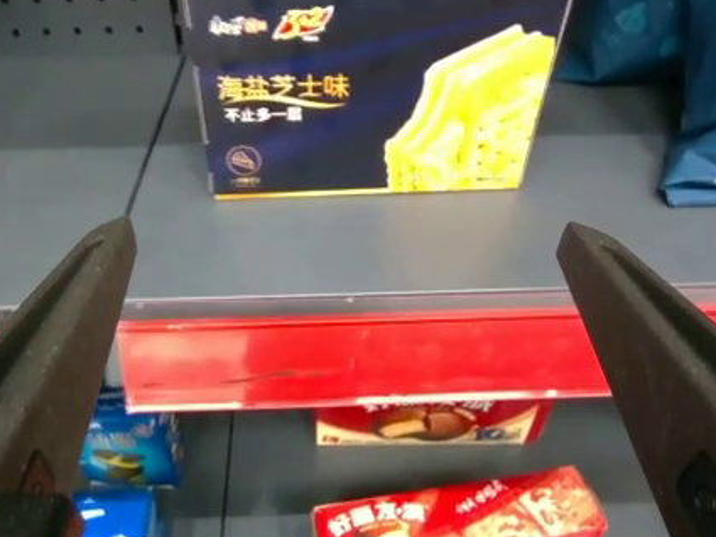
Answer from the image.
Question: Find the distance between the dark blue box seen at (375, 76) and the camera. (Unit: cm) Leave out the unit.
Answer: 25.4

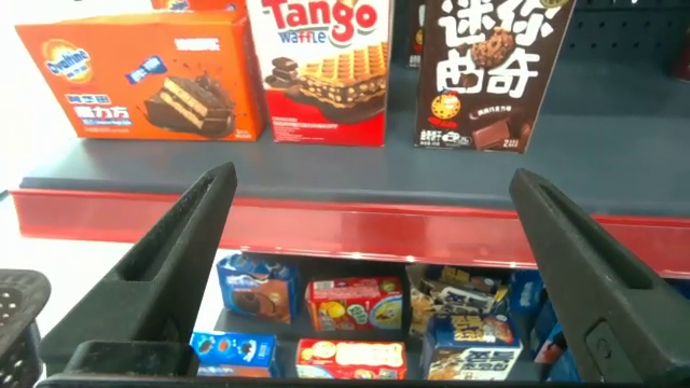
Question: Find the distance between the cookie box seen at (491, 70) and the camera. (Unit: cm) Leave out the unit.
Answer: 25.5

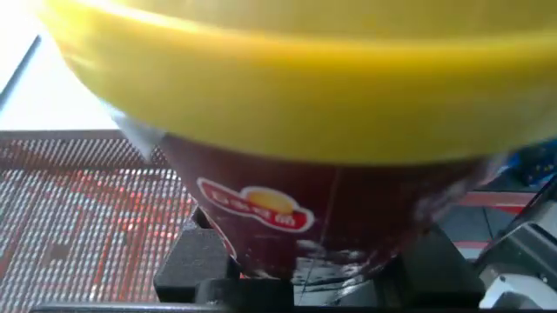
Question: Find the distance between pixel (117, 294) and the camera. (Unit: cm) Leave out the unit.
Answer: 41.7

